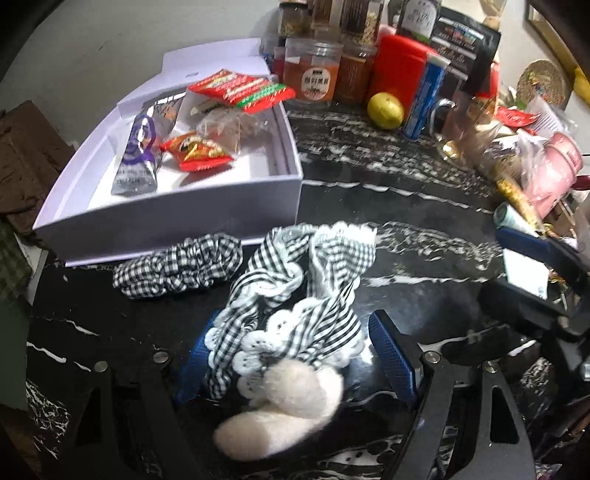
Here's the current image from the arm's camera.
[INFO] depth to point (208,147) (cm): 17.4
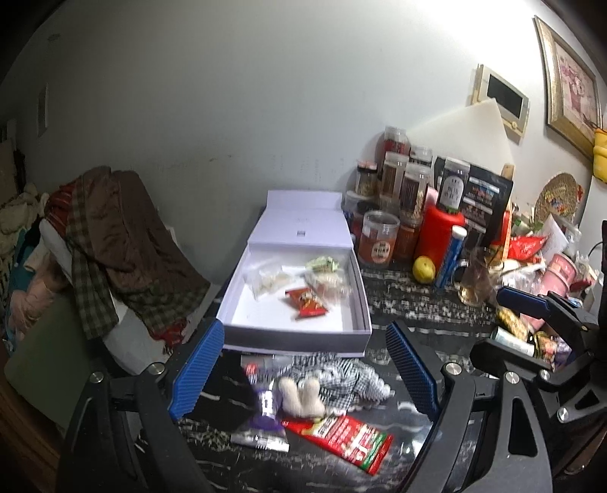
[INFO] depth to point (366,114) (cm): 53.8
